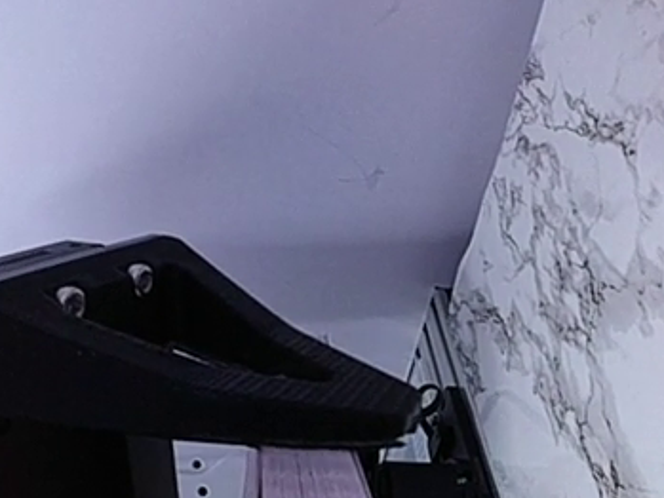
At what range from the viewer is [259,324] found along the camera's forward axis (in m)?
0.127

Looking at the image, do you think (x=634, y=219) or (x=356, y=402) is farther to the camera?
(x=634, y=219)

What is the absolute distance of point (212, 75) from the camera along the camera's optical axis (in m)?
0.492

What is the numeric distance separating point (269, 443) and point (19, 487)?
0.059 m

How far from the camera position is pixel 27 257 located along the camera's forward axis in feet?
0.444

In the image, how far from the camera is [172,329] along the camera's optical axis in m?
0.138

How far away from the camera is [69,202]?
1.767 feet

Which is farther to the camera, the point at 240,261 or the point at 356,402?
the point at 240,261

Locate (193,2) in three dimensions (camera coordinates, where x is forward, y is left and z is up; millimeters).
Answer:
(460, 106, 182)

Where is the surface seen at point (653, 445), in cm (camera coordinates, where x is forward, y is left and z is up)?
(24.4, -13.4, -8.3)

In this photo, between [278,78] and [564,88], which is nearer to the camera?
[564,88]

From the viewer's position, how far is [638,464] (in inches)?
9.93

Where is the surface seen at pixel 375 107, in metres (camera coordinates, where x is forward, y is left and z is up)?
(0.515, -0.034, 0.113)

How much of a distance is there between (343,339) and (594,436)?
0.364 meters

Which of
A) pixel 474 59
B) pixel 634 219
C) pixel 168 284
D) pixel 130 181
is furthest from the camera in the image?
pixel 130 181

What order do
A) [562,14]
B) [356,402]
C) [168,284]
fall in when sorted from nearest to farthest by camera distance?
[356,402] < [168,284] < [562,14]

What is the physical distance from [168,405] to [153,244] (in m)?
0.054

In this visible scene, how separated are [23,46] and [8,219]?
16.0 centimetres

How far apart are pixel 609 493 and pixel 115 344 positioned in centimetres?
25.4

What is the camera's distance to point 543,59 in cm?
42.2

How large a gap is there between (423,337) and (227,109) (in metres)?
0.284

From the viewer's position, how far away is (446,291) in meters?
0.583

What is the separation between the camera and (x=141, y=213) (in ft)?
1.806
